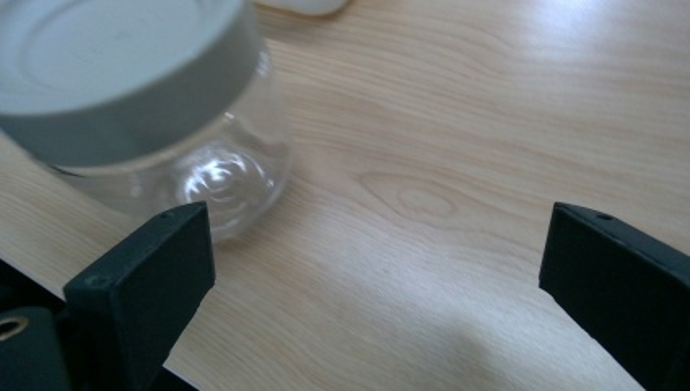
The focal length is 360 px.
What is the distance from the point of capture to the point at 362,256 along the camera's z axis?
0.145 meters

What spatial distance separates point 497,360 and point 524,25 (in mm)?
196

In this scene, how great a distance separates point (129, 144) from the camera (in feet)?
0.287

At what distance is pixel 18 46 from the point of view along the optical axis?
0.326 feet

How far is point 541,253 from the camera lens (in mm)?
140

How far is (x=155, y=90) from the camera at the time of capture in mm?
83

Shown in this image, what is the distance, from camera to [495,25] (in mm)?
217

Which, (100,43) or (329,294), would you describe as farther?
(329,294)

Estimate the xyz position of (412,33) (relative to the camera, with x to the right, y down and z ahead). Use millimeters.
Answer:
(42, -100, 219)

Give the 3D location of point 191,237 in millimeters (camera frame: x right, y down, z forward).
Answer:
(-34, 9, 77)

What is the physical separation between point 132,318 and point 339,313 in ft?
0.277

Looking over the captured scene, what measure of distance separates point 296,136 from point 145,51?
9.2 cm

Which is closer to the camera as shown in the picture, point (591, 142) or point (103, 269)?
point (103, 269)

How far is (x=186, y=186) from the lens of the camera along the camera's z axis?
0.162 m

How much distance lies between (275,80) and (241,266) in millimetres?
112

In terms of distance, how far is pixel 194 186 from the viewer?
0.162m

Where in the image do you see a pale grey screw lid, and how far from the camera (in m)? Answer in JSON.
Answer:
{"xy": [113, 74], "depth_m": 0.092}
